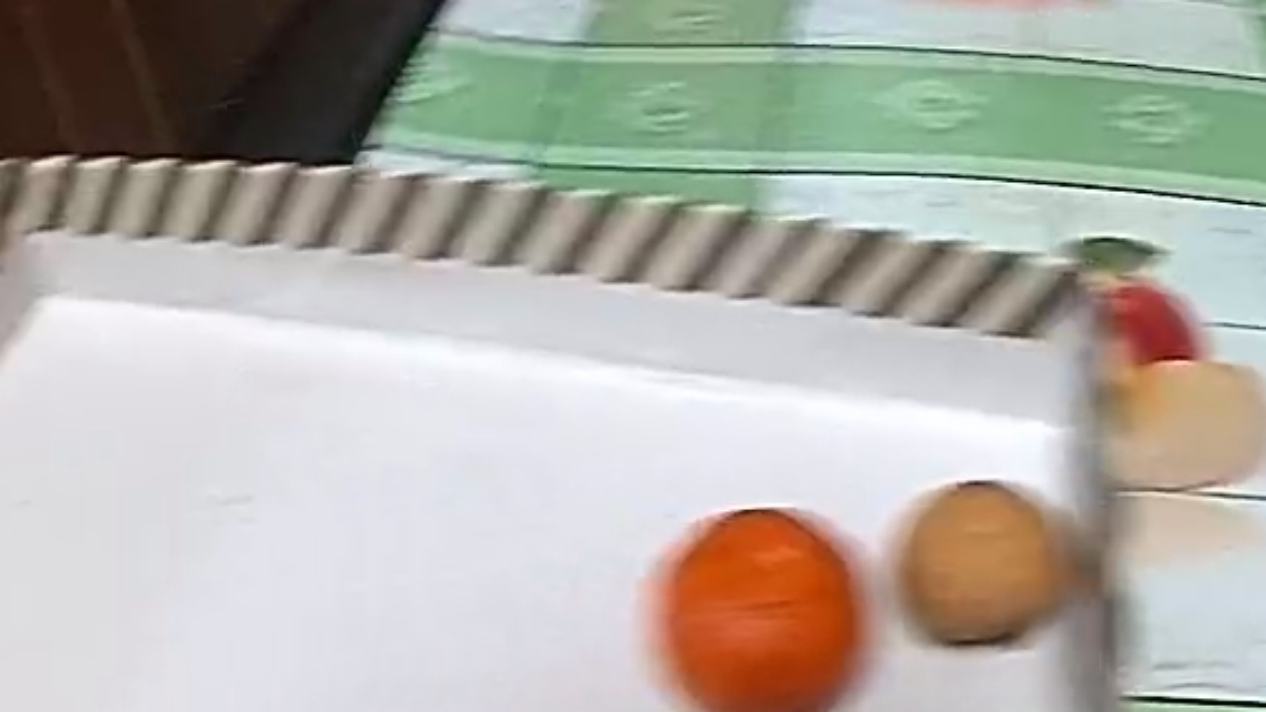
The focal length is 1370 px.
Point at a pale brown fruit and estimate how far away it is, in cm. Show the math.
Location: (984, 559)
Opposite edges: (988, 481), (988, 646)
Size in the image = 646 − 481 = 165 px
Real size ≈ 2.6 cm
Depth = focal length × real size / size in the image = 1370 × 2.6 / 165 = 21.6 cm
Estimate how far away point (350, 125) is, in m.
0.33
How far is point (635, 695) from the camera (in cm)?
21.6
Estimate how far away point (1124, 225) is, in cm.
30.4
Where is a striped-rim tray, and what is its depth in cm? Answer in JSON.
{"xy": [479, 232], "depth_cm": 24.9}
